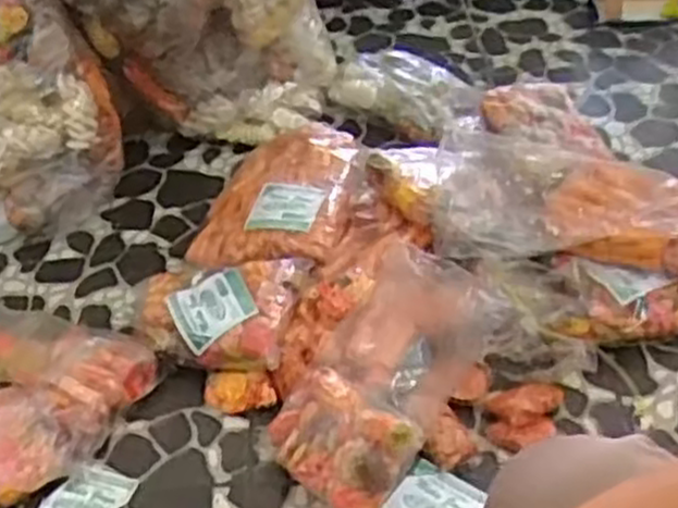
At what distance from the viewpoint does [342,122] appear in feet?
4.337

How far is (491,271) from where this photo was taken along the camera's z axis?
924 millimetres

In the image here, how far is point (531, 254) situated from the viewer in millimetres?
926

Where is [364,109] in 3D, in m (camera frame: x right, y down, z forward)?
(0.039, -0.223, 1.291)

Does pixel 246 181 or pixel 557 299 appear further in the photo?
pixel 246 181

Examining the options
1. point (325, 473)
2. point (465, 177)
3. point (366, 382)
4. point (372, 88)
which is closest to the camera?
point (325, 473)

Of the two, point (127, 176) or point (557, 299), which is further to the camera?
point (127, 176)

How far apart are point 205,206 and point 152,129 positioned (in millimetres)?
181

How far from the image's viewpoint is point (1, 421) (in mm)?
859

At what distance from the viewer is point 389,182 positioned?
3.394 feet

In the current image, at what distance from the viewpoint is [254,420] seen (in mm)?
927

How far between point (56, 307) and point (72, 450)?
0.901 ft

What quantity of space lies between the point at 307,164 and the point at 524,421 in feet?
1.514

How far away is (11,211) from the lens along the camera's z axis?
111.2 centimetres

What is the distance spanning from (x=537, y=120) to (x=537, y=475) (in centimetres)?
72.9

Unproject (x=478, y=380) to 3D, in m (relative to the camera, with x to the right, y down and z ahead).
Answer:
(0.148, 0.134, 0.889)

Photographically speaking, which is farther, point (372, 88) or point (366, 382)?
point (372, 88)

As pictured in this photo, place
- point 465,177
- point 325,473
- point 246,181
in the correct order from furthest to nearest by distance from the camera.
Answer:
1. point 246,181
2. point 465,177
3. point 325,473

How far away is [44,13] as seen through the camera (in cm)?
104.0

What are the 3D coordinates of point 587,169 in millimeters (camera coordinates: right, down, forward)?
(289, -99, 979)

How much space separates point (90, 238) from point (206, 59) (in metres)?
0.296

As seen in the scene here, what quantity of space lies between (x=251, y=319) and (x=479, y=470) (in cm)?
28.6

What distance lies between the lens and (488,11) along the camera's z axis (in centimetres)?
146.4
